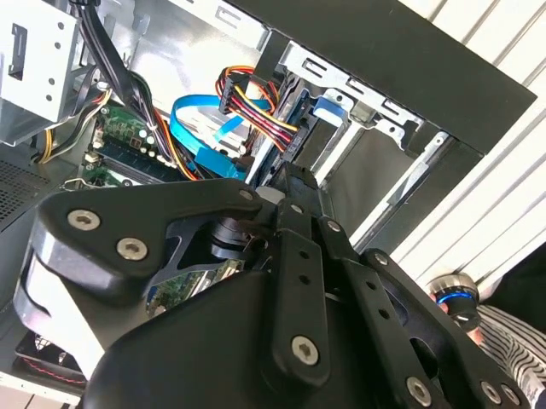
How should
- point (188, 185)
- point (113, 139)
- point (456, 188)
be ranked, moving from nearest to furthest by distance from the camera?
point (188, 185) → point (113, 139) → point (456, 188)

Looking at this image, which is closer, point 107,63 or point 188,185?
point 188,185

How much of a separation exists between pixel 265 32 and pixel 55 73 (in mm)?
115

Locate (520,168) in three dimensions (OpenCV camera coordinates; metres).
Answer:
(0.276, -0.037, 0.370)

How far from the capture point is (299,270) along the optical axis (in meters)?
0.087

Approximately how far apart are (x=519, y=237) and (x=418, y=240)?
0.124m

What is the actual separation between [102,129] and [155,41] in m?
0.106

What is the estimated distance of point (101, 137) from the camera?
0.349 m

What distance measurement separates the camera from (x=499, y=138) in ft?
0.573

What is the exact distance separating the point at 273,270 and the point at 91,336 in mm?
44

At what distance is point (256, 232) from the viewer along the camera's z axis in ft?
0.374

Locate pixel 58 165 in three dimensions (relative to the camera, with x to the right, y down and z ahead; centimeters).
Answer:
(-23.6, -4.0, 37.1)

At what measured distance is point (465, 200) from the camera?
1.296 ft

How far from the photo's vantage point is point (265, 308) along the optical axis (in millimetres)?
79

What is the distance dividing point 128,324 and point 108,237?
0.019 m

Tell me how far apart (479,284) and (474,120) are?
37.9cm

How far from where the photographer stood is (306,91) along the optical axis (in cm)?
19.6

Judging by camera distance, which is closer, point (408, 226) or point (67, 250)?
point (67, 250)

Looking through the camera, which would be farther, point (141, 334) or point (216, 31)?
point (216, 31)

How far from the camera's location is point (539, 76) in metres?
0.321

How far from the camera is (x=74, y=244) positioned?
67mm

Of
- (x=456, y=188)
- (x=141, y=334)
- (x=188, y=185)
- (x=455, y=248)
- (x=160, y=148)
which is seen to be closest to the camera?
(x=141, y=334)

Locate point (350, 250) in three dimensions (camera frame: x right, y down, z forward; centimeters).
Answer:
(2.8, 1.7, 12.0)
